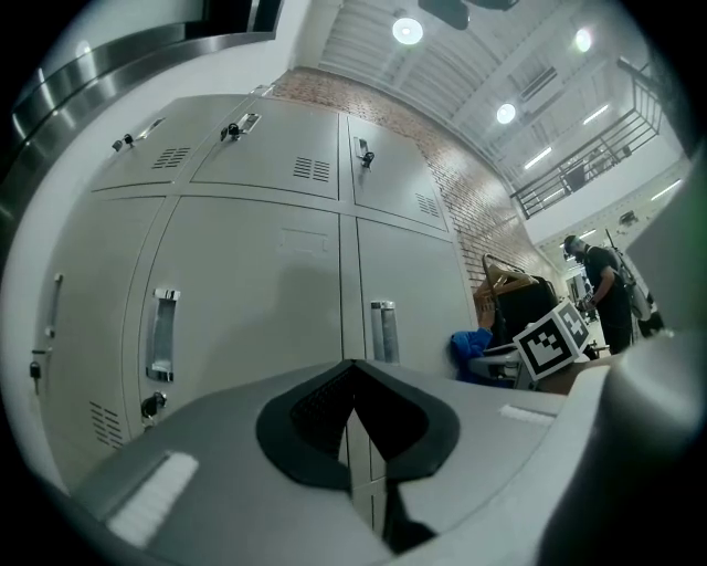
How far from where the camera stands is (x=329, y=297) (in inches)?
8.59

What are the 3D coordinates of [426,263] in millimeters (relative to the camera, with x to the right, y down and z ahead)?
(145, -35, 313)

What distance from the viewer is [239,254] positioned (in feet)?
0.62

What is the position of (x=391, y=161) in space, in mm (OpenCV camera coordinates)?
(105, -330, 398)

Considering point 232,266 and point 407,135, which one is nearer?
point 232,266

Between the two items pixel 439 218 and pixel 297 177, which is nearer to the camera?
pixel 297 177

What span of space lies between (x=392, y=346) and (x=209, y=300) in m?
0.25

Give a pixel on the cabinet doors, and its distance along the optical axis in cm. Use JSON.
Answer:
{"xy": [253, 286], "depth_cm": 18.6}

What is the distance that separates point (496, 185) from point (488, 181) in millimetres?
655

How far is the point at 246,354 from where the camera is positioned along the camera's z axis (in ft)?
0.53

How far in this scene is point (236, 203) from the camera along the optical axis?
0.21 m

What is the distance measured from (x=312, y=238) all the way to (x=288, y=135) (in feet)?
0.94

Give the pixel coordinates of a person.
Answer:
(602, 289)

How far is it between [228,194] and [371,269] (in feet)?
0.84

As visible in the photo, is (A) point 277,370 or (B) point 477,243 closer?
(A) point 277,370

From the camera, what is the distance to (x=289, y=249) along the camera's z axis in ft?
0.71

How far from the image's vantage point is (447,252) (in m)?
0.36

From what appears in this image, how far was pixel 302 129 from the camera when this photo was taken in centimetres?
31.4

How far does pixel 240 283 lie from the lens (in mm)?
180
